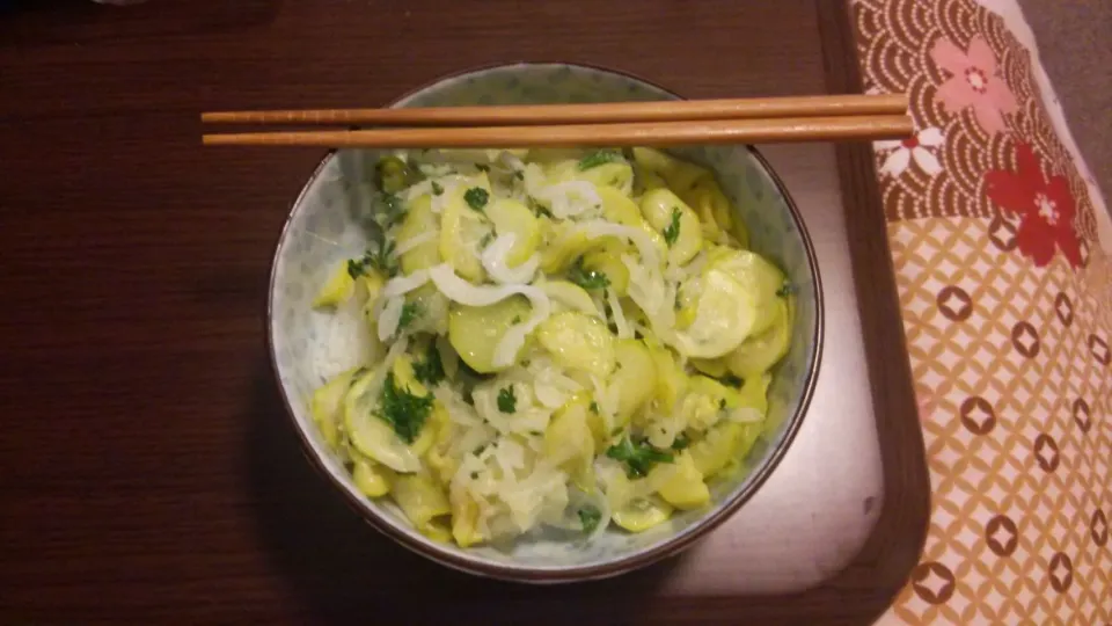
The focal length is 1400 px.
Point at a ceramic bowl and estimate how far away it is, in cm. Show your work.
Pixel: (333, 347)
Endpoints: (272, 282), (814, 365)
Span in pixels = √((814 − 272)² + (365 − 282)²) = 548 px
Actual span ≈ 17.8 cm
Distance from the camera = focal length × actual span / span in pixels = 1400 × 17.8 / 548 = 45.5 cm
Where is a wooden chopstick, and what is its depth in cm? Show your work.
Pixel: (590, 132)
Endpoints: (202, 138), (908, 126)
Span in pixels = √((908 − 202)² + (138 − 126)²) = 706 px
Actual span ≈ 23.0 cm
Distance from the camera = focal length × actual span / span in pixels = 1400 × 23.0 / 706 = 45.6 cm
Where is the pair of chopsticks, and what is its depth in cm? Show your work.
Pixel: (583, 123)
Endpoints: (206, 135), (907, 117)
Span in pixels = √((907 − 206)² + (135 − 117)²) = 701 px
Actual span ≈ 22.9 cm
Distance from the camera = focal length × actual span / span in pixels = 1400 × 22.9 / 701 = 45.7 cm
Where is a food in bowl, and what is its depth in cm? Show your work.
Pixel: (550, 342)
Endpoints: (314, 394), (790, 300)
Span in pixels = √((790 − 314)² + (394 − 300)²) = 485 px
Actual span ≈ 15.5 cm
Distance from the camera = focal length × actual span / span in pixels = 1400 × 15.5 / 485 = 44.7 cm
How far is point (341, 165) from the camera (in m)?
0.464
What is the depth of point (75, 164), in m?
0.540
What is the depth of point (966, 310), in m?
0.537
